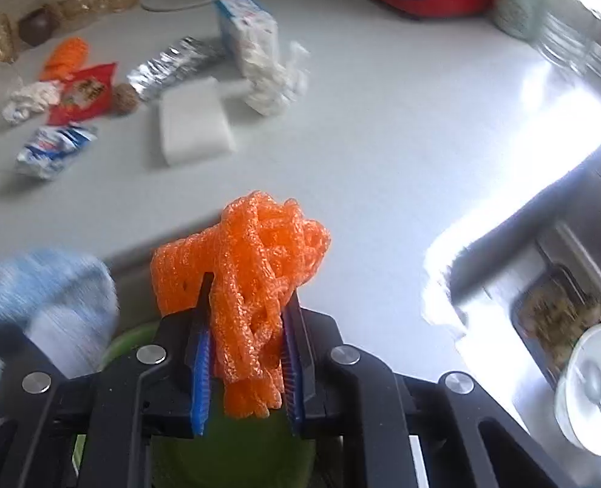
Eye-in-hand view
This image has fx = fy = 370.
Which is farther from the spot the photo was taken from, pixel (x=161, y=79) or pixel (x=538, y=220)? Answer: pixel (x=161, y=79)
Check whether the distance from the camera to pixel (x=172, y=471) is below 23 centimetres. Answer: no
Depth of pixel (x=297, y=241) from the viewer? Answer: 11.1 centimetres
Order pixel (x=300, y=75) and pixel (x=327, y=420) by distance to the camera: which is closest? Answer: pixel (x=327, y=420)
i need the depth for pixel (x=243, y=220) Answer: 11.1 centimetres
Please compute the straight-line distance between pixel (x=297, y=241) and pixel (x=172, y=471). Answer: 56.5 centimetres
